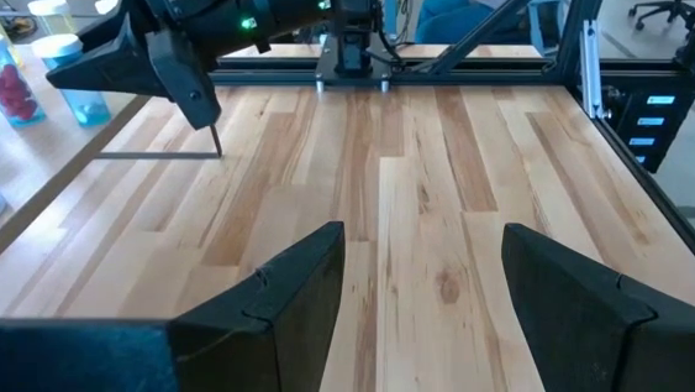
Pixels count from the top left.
the bottle @ [59, 47] less than 23 cm from the end effector fingertips
1) No
2) Yes
1
